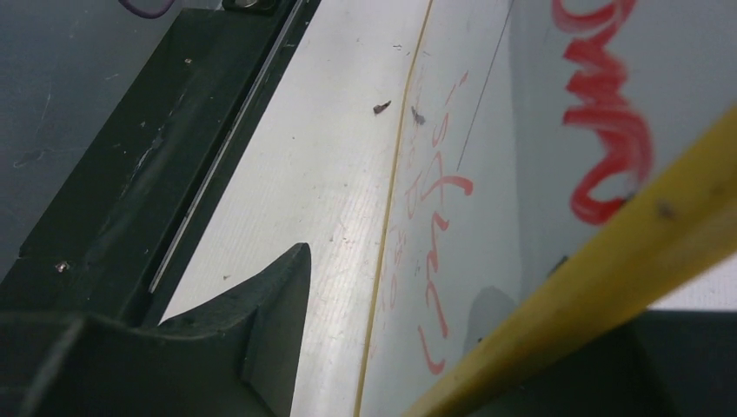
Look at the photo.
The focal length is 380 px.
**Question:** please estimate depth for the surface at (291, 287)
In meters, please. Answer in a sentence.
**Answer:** In camera coordinates, the surface at (291, 287) has a depth of 0.112 m.

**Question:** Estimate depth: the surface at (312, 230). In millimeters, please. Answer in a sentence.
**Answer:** The distance between the lens and the surface at (312, 230) is 311 mm.

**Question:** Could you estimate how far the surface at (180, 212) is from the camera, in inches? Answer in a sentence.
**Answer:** Relative to the camera, the surface at (180, 212) sits at a depth of 13.3 in.

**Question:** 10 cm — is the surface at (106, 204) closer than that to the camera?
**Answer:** no

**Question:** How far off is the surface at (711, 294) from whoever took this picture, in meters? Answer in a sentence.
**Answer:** The z-distance from the camera to the surface at (711, 294) is 0.251 m.

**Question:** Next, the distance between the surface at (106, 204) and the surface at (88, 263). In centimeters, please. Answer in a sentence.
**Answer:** The distance of the surface at (106, 204) from the surface at (88, 263) is about 5.7 cm.

